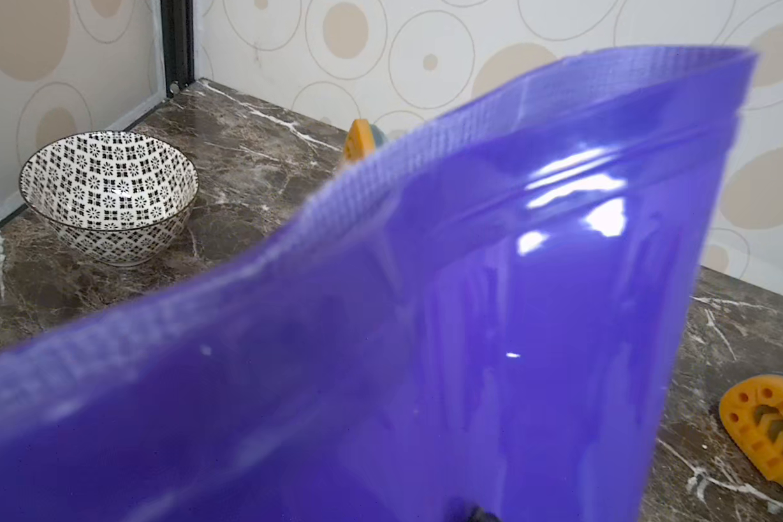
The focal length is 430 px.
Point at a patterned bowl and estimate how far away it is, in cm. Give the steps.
Pixel: (110, 187)
Edge pixels: (42, 148), (180, 231)
Size in pixels = √((180 - 42)² + (231 - 148)²) = 161 px
Physical size ≈ 12.2 cm
Depth = focal length × physical size / size in pixels = 430 × 12.2 / 161 = 32.6 cm
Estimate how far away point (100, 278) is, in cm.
32.7
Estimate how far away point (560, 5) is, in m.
0.463
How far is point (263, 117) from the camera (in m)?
0.540
